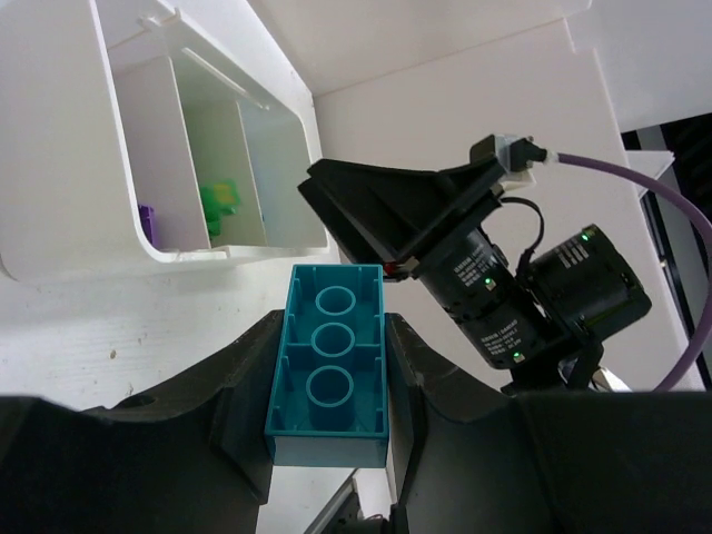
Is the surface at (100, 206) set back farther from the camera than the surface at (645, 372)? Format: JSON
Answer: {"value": false}
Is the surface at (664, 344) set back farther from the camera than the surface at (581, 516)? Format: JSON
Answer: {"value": true}
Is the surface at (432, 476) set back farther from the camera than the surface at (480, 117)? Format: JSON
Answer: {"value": false}
